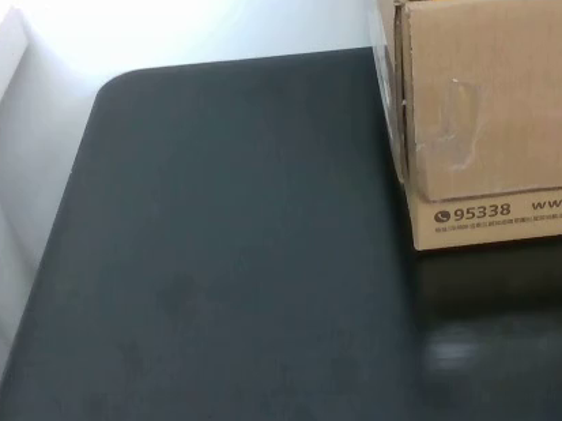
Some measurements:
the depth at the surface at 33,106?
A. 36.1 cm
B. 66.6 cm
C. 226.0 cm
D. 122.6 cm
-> B
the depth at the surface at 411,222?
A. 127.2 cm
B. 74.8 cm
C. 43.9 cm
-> C
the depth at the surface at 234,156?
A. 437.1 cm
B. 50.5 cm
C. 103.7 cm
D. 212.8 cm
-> B
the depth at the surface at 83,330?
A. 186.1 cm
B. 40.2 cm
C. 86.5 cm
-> B
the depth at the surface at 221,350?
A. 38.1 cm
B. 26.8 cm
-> A
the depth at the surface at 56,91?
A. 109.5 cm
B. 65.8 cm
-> B
